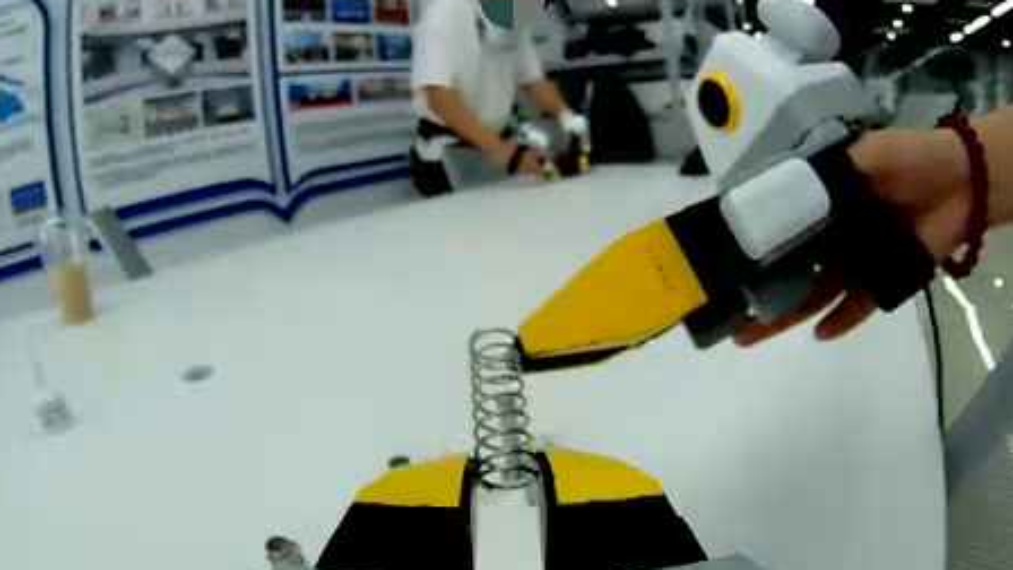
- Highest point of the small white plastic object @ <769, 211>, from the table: 0.188 metres.
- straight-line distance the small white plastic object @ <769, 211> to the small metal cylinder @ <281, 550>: 0.214 metres.
